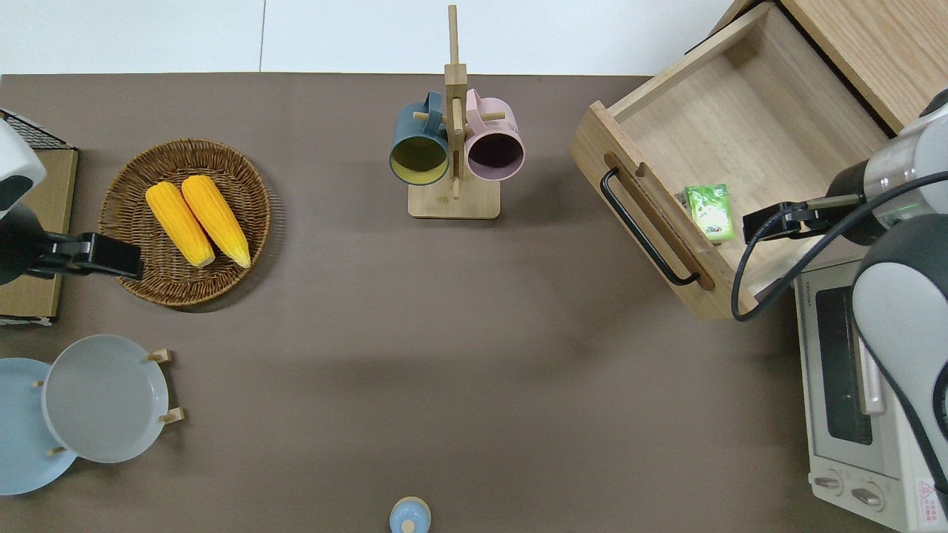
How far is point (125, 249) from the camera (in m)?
0.473
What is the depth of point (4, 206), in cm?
35.8
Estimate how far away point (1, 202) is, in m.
0.353
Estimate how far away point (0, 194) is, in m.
0.350
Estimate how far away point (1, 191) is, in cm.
34.9
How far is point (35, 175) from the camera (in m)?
0.360
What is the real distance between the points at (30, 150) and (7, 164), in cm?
2.0
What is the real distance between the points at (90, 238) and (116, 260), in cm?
3.0
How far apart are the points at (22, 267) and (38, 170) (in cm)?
9.8
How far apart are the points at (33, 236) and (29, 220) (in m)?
0.013
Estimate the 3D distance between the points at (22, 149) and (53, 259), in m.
0.112
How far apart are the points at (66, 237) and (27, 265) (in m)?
0.052
